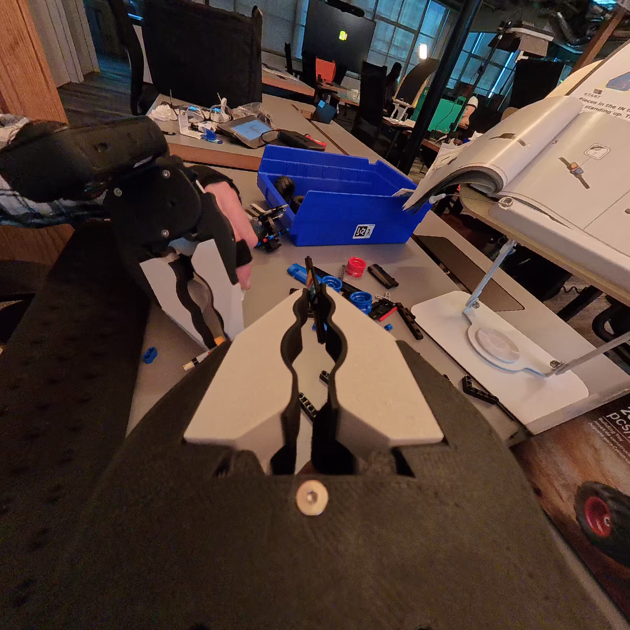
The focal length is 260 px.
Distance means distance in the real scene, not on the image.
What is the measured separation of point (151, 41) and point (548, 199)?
1.22 m

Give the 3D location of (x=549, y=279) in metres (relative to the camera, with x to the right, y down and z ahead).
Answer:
(1.556, -0.238, 1.754)

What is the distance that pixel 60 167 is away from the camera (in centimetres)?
12.2

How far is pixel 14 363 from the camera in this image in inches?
8.33

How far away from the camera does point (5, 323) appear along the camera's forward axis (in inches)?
13.43

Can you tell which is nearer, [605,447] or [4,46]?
[605,447]

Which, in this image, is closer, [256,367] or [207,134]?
[256,367]

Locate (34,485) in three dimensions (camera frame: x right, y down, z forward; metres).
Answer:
(-0.174, 0.106, 0.164)

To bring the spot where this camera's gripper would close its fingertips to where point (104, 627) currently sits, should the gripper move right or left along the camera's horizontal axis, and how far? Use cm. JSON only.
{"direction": "left", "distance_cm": 2.9}

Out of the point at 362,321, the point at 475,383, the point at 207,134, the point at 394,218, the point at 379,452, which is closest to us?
the point at 379,452

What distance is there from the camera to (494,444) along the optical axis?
0.205 feet

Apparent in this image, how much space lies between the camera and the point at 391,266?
19.60 inches

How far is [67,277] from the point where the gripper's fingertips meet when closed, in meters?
0.30

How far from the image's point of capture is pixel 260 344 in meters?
0.09

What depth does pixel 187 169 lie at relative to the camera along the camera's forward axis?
7.80 inches

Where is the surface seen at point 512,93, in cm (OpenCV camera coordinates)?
(119.6, -134.3, 160.4)

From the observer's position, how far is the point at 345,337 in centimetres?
9.6

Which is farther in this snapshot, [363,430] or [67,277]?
[67,277]

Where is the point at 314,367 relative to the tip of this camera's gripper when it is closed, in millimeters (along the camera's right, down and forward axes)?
(-1, 74, 146)

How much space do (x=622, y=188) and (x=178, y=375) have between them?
1.526 ft

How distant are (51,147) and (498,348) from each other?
47.5 centimetres

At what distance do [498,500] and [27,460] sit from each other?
0.26 metres

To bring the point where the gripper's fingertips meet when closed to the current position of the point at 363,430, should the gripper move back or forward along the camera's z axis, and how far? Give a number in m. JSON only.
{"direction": "back", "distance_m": 0.086}

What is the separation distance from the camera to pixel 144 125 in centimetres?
17.9

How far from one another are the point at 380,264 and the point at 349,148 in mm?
705

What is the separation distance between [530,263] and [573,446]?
2197mm

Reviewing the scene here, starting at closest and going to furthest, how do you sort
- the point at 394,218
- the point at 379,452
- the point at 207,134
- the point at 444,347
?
the point at 379,452
the point at 444,347
the point at 394,218
the point at 207,134
